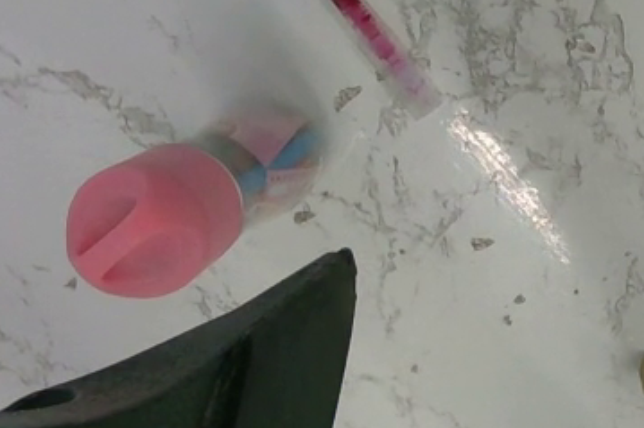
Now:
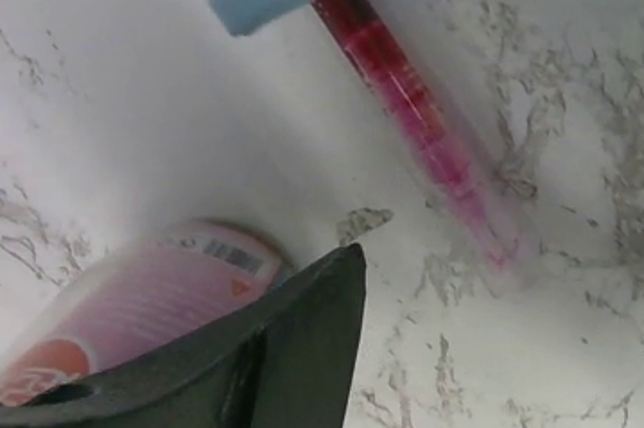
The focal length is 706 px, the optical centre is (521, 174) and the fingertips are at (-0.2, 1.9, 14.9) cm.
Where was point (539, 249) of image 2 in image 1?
[437, 94]
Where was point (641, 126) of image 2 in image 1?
[471, 20]
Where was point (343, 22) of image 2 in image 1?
out of view
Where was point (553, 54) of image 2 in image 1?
out of view
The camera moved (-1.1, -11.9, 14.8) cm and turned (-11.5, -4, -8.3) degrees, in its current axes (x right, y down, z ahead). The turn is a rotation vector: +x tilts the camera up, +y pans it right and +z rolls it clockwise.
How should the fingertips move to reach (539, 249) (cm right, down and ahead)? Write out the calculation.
Same point in image 1: (437, 94)
Lens distortion: small
Corrected for the turn = (437, 94) rotated by (11.5, 4, 8.3) degrees = (507, -62)
Parallax in y = -62 - 249 = -311 px
Pixels from centre = -62 - 174 = -236 px
Depth = (focal length * move down - pixels from centre * move ahead) / parallax = (706 * (-11.9) - (-236) * 14.8) / (-311) = (-8401.4 - (-3492.8)) / (-311) = -4908.6 / (-311) = 15.8 cm
Right of the camera = (x - centre x) * depth / focal length = (539 - 521) * 15.8 / 706 = 0.4 cm
Down from the camera = (y - centre y) * depth / focal length = (249 - 174) * 15.8 / 706 = 1.7 cm
Offset = (right, down, depth) - fingertips = (0.4, 1.7, 15.8) - (-0.2, 1.9, 14.9) = (0.6, -0.2, 0.9) cm
Between the fingers? maybe
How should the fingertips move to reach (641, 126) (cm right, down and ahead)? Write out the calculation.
Same point in image 1: (471, 20)
Lens distortion: small
Corrected for the turn = (471, 20) rotated by (11.5, 4, 8.3) degrees = (554, -139)
Parallax in y = -139 - 126 = -265 px
Pixels from centre = -139 - 174 = -313 px
Depth = (focal length * move down - pixels from centre * move ahead) / parallax = (706 * (-11.9) - (-313) * 14.8) / (-265) = (-8401.4 - (-4632.4)) / (-265) = -3769 / (-265) = 14.2 cm
Right of the camera = (x - centre x) * depth / focal length = (641 - 521) * 14.2 / 706 = 2.4 cm
Down from the camera = (y - centre y) * depth / focal length = (126 - 174) * 14.2 / 706 = -1.0 cm
Offset = (right, down, depth) - fingertips = (2.4, -1.0, 14.2) - (-0.2, 1.9, 14.9) = (2.6, -2.9, -0.7) cm
Between the fingers? no
